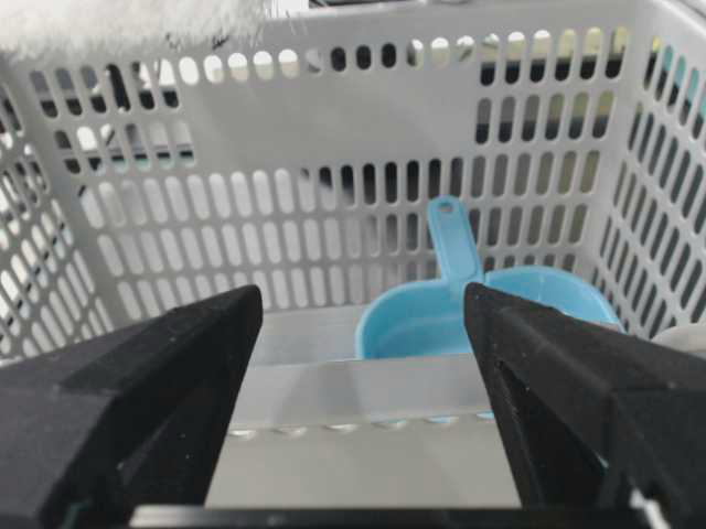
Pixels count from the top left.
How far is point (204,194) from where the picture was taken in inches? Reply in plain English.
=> The distance between the lens and point (204,194) is 19.9 in.
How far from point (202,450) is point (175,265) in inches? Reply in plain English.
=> The distance from point (175,265) to point (202,450) is 17.6 in.
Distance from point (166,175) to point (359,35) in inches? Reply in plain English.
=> Straight-line distance, point (359,35) to point (166,175): 6.5 in.
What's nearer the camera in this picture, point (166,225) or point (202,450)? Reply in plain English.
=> In this photo, of point (166,225) and point (202,450), the one closer to the camera is point (202,450).
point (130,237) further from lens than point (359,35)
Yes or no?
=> Yes
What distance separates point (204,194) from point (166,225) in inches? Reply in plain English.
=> The 3D distance between point (204,194) and point (166,225) comes to 1.6 in.
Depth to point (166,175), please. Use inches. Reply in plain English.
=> In this image, the depth of point (166,175) is roughly 19.7 in.
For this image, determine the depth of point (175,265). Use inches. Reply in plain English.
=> From the lens, point (175,265) is about 21.8 in away.
